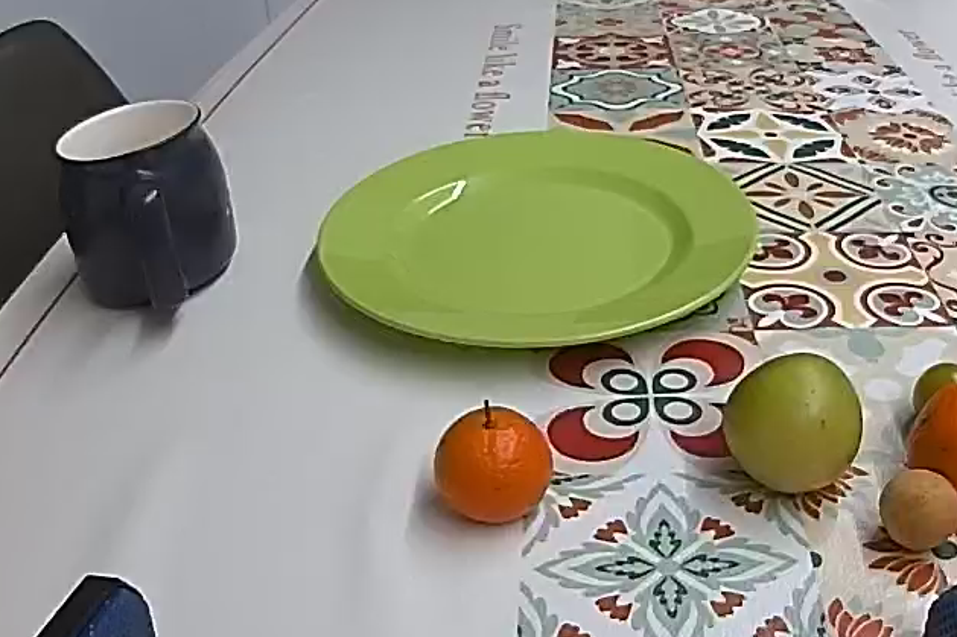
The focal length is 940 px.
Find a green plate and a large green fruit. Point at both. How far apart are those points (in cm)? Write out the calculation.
Green plate: at (533, 236), depth ≈ 48.7 cm
Large green fruit: at (791, 421), depth ≈ 30.6 cm
Gap in the image plane ≈ 11.8 cm
Depth gap = 48.7 - 30.6 = 18.1 cm
Total distance = √(gap in the image plane² + depth gap²) = √(11.8² + 18.1²) = 21.6 cm
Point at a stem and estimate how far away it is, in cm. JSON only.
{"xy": [487, 420], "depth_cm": 31.7}
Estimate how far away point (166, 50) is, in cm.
160.4
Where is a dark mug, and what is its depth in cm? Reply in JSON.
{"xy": [145, 202], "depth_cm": 40.1}
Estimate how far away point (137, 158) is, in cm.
41.1
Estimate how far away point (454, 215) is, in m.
0.507
